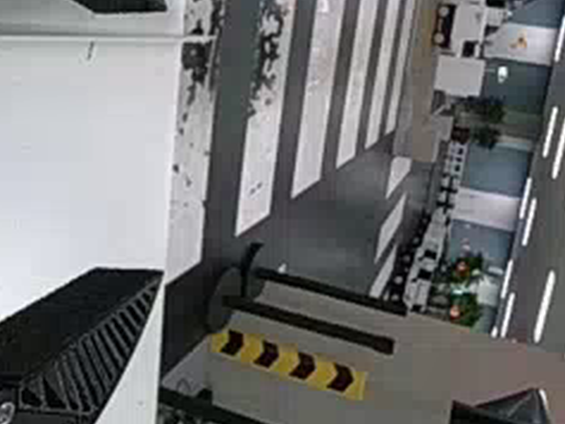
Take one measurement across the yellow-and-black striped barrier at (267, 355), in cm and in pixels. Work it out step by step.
True size ≈ 78.7 cm
Endpoints: (212, 337), (363, 388)
Size in the image = sqrt((363 - 212)^2 + (388 - 337)^2) = 159 px
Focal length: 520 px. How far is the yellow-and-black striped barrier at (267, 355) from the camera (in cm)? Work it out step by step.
Distance from the camera = focal length * true size / size in the image = 520 * 78.7 / 159 = 257.4 cm
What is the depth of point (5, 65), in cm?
38.3
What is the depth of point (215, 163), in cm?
227.2
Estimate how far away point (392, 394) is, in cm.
235.4
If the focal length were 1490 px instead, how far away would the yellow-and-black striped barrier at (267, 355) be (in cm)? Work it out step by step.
Distance from the camera = focal length * true size / size in the image = 1490 * 78.7 / 159 = 737.5 cm
